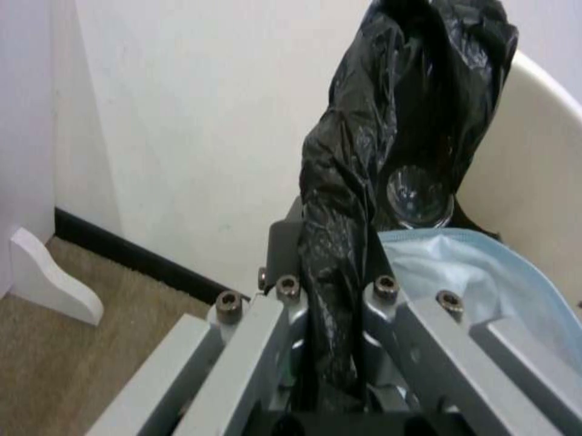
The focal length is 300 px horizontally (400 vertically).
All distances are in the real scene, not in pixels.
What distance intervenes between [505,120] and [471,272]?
9.2 cm

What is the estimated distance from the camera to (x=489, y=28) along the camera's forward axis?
12.8 cm

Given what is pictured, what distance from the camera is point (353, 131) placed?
0.106m

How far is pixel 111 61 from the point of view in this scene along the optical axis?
0.429 m

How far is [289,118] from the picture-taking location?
456 millimetres

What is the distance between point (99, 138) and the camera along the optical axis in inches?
19.24

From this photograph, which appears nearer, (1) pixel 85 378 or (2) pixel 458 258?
(2) pixel 458 258

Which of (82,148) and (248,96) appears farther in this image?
(82,148)

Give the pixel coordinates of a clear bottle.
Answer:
(419, 197)

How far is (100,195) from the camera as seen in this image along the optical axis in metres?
0.540

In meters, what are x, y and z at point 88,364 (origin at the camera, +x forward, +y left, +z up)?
(0.486, 0.334, -0.183)

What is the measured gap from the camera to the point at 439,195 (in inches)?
6.89

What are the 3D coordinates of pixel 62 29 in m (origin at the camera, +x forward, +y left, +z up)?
(0.407, 0.315, 0.195)

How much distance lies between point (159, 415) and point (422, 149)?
0.150 meters

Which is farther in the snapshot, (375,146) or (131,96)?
(131,96)

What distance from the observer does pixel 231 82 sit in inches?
17.15

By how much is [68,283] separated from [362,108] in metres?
0.566

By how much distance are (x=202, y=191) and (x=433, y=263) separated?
44.0cm

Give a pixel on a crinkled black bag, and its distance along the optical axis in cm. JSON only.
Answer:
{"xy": [388, 91], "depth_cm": 11.8}
